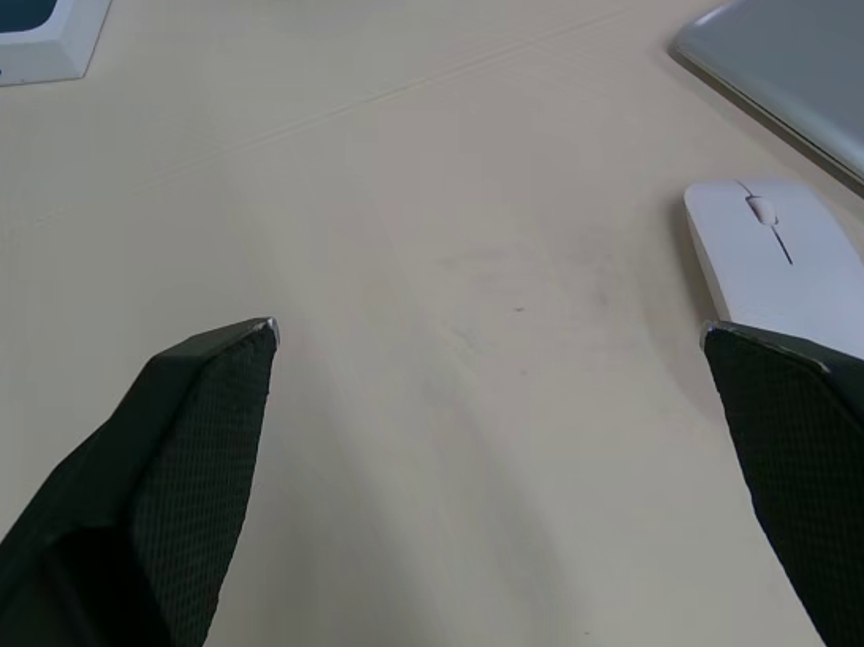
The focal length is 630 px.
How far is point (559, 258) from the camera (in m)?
0.264
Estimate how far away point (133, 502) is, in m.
0.057
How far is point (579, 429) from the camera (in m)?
0.223
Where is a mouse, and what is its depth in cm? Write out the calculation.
Position in the image: (785, 272)
Opposite edges: (717, 312), (862, 262)
Size in the image = √((862 - 717)² + (312 - 262)²) = 153 px
True size ≈ 5.9 cm
Depth = focal length × true size / size in the image = 630 × 5.9 / 153 = 24.3 cm
